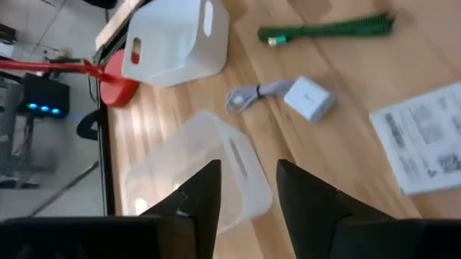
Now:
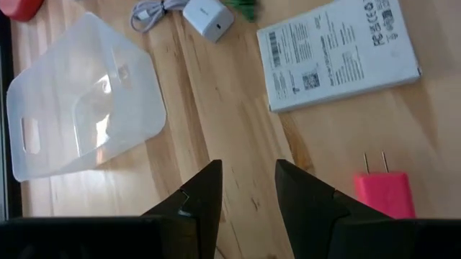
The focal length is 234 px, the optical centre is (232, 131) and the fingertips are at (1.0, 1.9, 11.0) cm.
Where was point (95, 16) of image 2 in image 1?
[211, 114]
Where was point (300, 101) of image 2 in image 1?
[440, 184]
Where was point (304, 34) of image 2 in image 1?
[428, 115]
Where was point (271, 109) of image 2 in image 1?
[404, 192]
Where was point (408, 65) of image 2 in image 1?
out of view
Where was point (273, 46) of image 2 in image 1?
[392, 128]
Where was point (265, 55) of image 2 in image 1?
[385, 138]
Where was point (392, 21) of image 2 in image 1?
out of view
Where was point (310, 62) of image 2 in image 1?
[443, 143]
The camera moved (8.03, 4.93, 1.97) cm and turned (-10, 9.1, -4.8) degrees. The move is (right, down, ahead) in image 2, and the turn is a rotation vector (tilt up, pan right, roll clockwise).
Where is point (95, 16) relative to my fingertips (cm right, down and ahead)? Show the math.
Same point in image 1: (211, 114)
Lens distortion: small
Without the rotation = (211, 114) rotated by (10, -9.1, 4.8) degrees = (175, 67)
Parallax in x = 175 - 95 = 80 px
Pixels from centre = 175 - 232 = -57 px
Depth = (focal length × move right - pixels from centre × move ahead) / parallax = (234 × 8.03 - (-57) × 1.97) / 80 = (1879.02 - (-112.29)) / 80 = 1991.31 / 80 = 24.9 cm
Right of the camera ≈ -14.8 cm
Down from the camera ≈ -12.4 cm
Offset = (right, down, depth) - fingertips = (-14.8, -12.4, 24.9) - (1.0, 1.9, 11.0) = (-15.8, -14.3, 13.9) cm
Would the fingertips close on that exact spot? no
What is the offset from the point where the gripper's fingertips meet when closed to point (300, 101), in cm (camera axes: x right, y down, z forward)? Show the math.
Same point in image 1: (440, 184)
Lens distortion: small
Without the rotation = (440, 184) rotated by (10, -9.1, 4.8) degrees = (374, 152)
Parallax in x = 374 - 300 = 74 px
Pixels from centre = 374 - 232 = 142 px
Depth = (focal length × move right - pixels from centre × move ahead) / parallax = (234 × 8.03 - 142 × 1.97) / 74 = (1879.02 - 279.74) / 74 = 1599.28 / 74 = 21.6 cm
Right of the camera = (x - centre x) × depth / focal length = (300 - 232) × 21.6 / 234 = 6.3 cm
Down from the camera = (y - centre y) × depth / focal length = (101 - 131) × 21.6 / 234 = -2.8 cm
Offset = (right, down, depth) - fingertips = (6.3, -2.8, 21.6) - (1.0, 1.9, 11.0) = (5.3, -4.7, 10.6) cm
Would the fingertips close on that exact spot? no
